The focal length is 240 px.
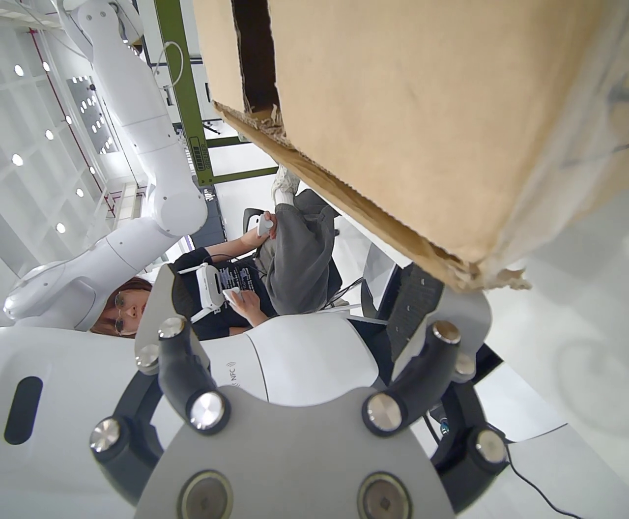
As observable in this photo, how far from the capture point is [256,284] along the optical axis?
3.004ft

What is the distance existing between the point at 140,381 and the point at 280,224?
0.596 m

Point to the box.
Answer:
(392, 97)

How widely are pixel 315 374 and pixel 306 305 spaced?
0.900 ft

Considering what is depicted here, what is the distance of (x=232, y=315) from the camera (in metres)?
0.887

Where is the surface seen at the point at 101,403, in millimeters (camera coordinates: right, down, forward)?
(-229, 172, 244)

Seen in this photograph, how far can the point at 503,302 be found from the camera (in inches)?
7.42

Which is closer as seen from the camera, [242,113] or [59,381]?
[242,113]

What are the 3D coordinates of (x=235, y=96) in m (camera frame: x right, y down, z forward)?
(-0.054, -0.117, 0.174)

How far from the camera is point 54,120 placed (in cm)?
470.4

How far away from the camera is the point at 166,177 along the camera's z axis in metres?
0.420

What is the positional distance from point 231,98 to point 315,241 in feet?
1.507

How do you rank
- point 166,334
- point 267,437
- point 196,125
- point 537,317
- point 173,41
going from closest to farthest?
point 267,437
point 166,334
point 537,317
point 173,41
point 196,125

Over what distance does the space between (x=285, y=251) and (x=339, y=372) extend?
0.343 metres

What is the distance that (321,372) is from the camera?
0.345 meters

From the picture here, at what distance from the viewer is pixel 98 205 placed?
18.086ft

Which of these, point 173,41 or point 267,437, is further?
point 173,41

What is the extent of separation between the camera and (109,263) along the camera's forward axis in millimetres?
422
